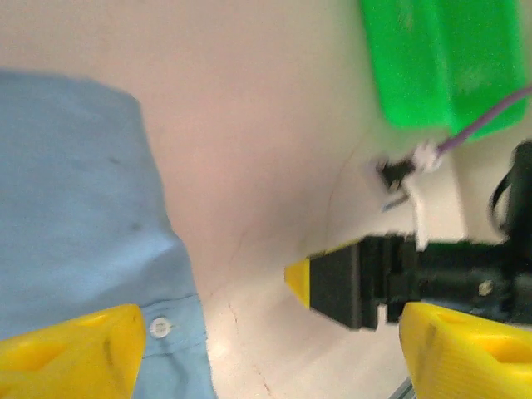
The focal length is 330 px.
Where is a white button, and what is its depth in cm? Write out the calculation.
Position in the image: (160, 327)
Edges: (152, 335), (168, 319)
Size in the image = √((168 - 152)² + (335 - 319)²) = 23 px
Actual size ≈ 1.2 cm
Distance from the camera = focal length · actual size / size in the image = 330 · 1.2 / 23 = 17.2 cm
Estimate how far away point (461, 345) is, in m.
0.066
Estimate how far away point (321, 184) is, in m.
0.357
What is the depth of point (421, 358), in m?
0.083
